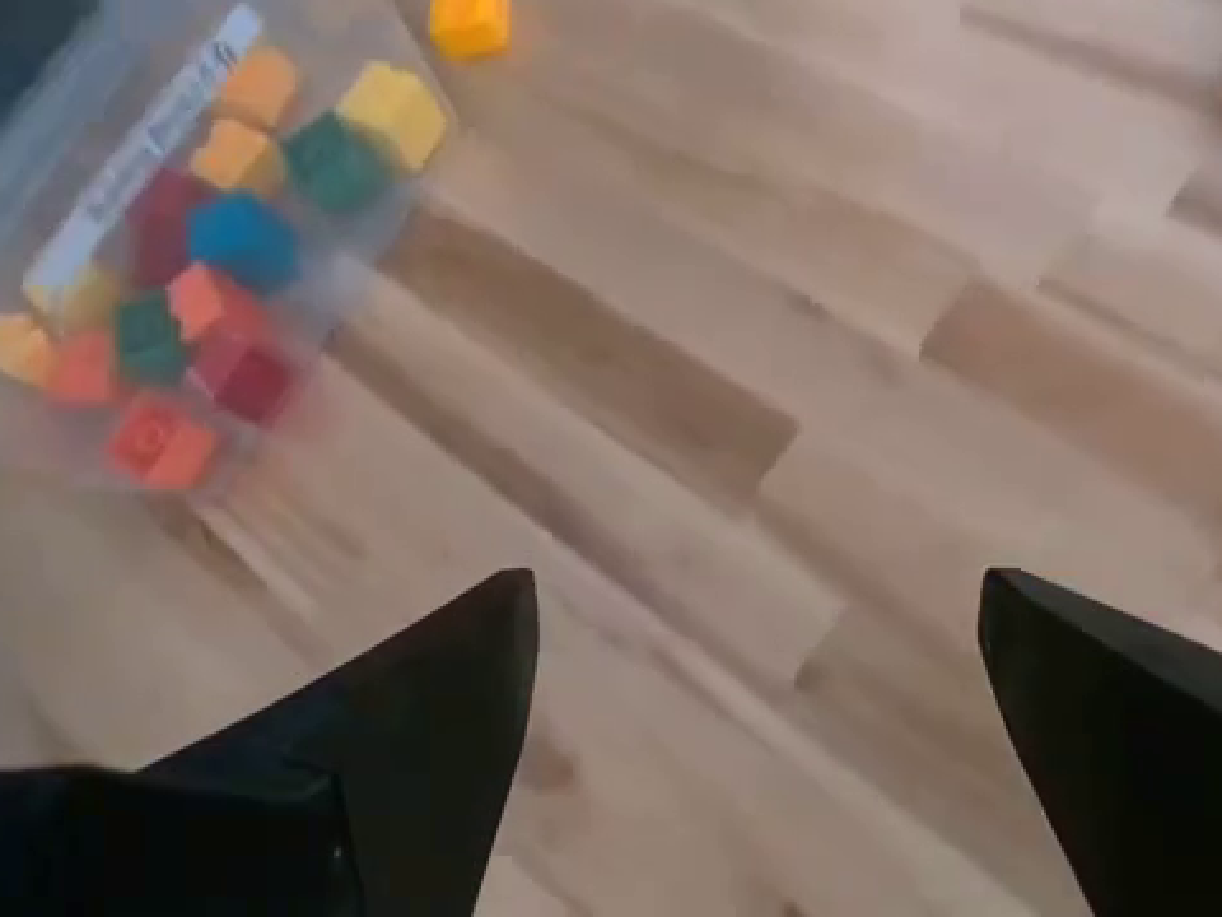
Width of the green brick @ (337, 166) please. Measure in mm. 42 millimetres
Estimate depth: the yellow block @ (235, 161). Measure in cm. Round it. 31 centimetres
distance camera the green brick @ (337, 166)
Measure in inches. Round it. 13 inches
